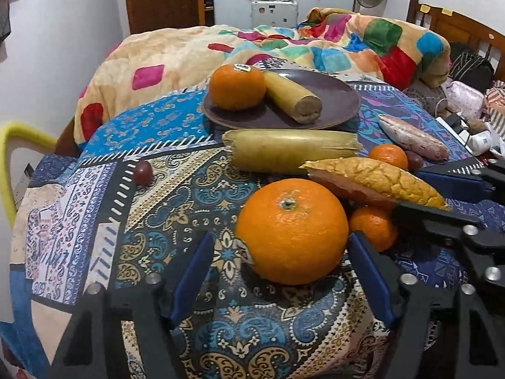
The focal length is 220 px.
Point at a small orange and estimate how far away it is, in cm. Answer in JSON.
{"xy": [373, 228], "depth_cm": 12.1}
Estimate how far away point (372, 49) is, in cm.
65.7
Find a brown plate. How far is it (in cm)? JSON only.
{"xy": [331, 101], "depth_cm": 27.4}
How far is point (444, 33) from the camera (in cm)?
94.6
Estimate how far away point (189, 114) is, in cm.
26.7
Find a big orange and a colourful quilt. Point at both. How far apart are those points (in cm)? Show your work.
Big orange: pixel (292, 230), depth ≈ 10.2 cm
Colourful quilt: pixel (317, 43), depth ≈ 62.2 cm
Difference in the image plane ≈ 46.3 cm
Depth difference = 62.2 − 10.2 = 52.0 cm
Total distance = √(difference in the image plane² + depth difference²) = √(46.3² + 52.0²) = 69.6 cm
